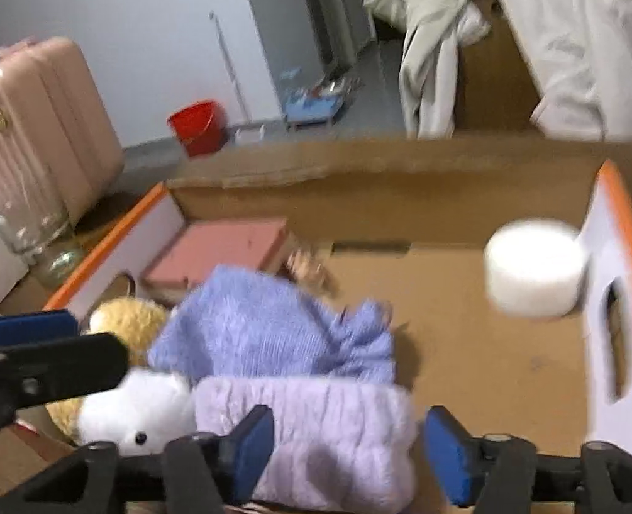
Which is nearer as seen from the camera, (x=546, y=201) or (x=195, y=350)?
(x=195, y=350)

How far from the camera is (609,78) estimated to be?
698 millimetres

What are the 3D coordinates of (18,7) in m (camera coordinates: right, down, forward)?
(-2.252, -1.928, 2.623)

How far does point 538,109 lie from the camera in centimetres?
81.3

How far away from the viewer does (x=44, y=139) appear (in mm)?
456

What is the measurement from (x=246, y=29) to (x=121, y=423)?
2.64m

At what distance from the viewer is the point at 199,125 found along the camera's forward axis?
2.72 metres

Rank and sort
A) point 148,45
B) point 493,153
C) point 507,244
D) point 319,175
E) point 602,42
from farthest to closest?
point 148,45
point 602,42
point 493,153
point 319,175
point 507,244

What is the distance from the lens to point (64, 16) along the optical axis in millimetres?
2598

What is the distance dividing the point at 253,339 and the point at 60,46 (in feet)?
1.59

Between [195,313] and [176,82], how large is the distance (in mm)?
2868

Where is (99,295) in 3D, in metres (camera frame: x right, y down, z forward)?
(-0.149, 0.023, 0.297)

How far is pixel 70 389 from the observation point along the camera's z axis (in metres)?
0.12

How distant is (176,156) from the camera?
9.345 feet

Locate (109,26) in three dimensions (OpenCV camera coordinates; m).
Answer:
(-1.359, -1.528, 2.588)

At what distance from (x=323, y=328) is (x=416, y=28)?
2.695ft

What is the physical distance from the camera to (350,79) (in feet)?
10.73

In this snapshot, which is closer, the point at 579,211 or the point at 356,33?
the point at 579,211

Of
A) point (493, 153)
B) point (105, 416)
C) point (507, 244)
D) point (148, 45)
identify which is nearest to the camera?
point (105, 416)

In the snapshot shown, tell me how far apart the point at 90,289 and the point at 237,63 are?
2.58 m

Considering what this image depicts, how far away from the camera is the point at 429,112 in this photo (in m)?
0.92

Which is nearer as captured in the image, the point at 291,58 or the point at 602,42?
the point at 602,42

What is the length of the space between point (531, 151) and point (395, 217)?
0.19 metres
